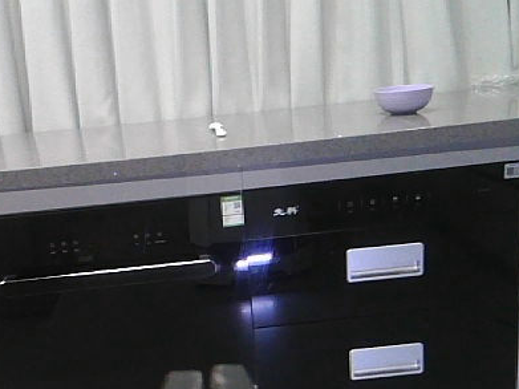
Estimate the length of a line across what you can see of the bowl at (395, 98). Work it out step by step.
Physical size ≈ 11.4 cm
Edges: (376, 98), (429, 98)
Size in pixels = 429 − 376 = 53 px
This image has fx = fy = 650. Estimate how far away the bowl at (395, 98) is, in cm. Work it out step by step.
Distance from the camera = focal length × physical size / size in pixels = 650 × 11.4 / 53 = 139.8 cm
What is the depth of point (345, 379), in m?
1.473
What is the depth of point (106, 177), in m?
1.271
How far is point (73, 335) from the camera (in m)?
1.392
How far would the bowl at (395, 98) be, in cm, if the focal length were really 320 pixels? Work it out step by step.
Distance from the camera = focal length × physical size / size in pixels = 320 × 11.4 / 53 = 68.8 cm
